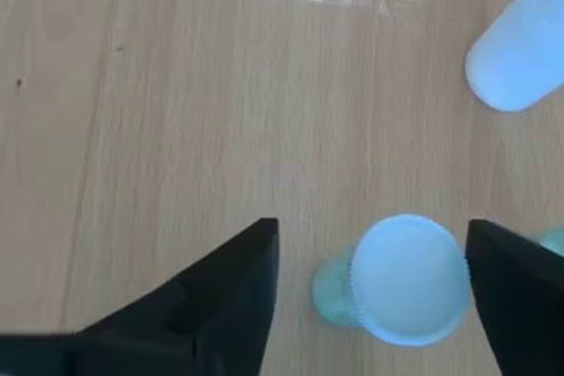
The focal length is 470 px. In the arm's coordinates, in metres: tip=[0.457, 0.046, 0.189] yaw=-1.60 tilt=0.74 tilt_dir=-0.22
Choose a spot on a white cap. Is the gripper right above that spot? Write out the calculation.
White cap: pixel (406, 278)
Where the gripper would land: (375, 250)
Gap right in the picture ≈ 0.002 m
Gap up in the picture ≈ -0.008 m
Picture right, in the arm's axes = (cos(yaw), sin(yaw)) = (cos(-1.60), sin(-1.60)) = (-0.029, -1.000)
Picture up, in the arm's axes = (-sin(yaw), cos(yaw)) = (1.000, -0.029)
Move = gap right · picture right + gap up · picture up = 0.002 · (-0.029, -1.000) + (-0.008) · (1.000, -0.029) = (-0.008, -0.002) m
New position = tip + move = (0.457, 0.046) + (-0.008, -0.002) = (0.449, 0.044) m
Length of the move = √((-0.008)² + (-0.002)²) = 0.008 m
Lined up (within 0.02 m)? 0.008 < 0.02, so yes
